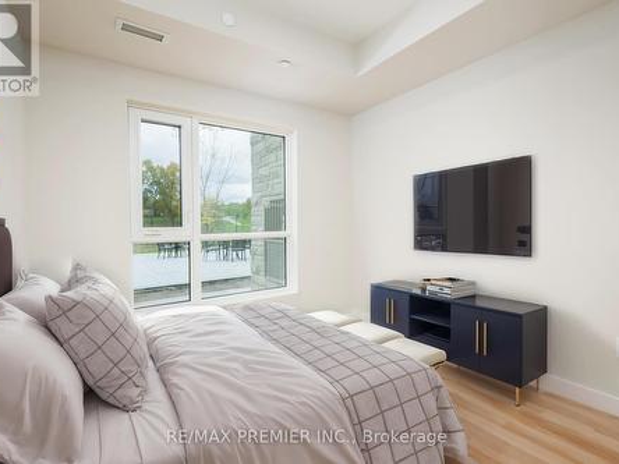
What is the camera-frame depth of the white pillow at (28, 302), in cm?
135.4
